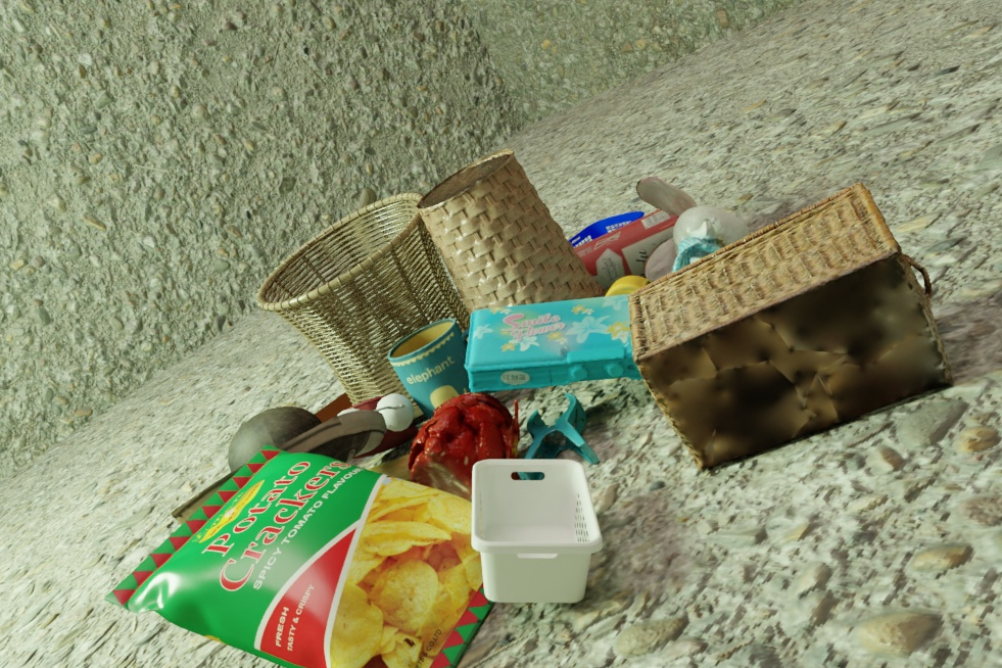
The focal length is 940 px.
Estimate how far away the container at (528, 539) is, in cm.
63.3
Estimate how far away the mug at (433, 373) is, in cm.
99.2
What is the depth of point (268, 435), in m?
1.069
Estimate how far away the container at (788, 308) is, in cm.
65.4
